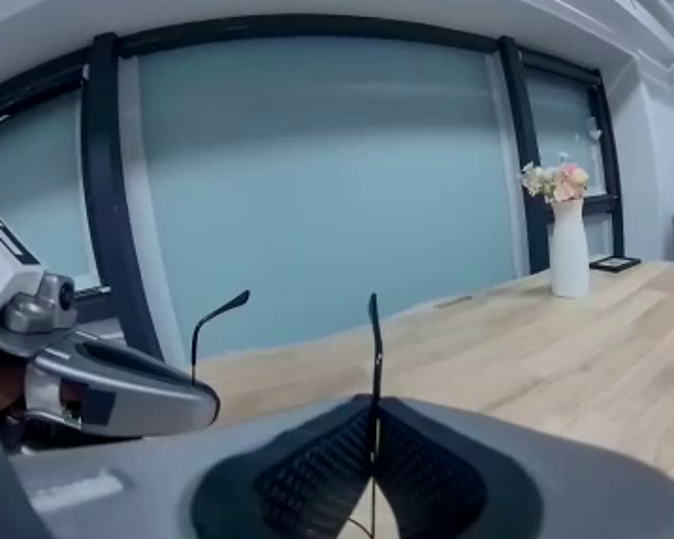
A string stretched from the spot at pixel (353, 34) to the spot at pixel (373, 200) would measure 26.9 inches.
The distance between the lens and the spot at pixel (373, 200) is 41.8 inches.
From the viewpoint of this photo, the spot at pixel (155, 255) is 36.5 inches away.
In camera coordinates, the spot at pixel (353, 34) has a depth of 36.7 inches.
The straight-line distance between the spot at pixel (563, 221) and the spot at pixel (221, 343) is 44.8 inches.
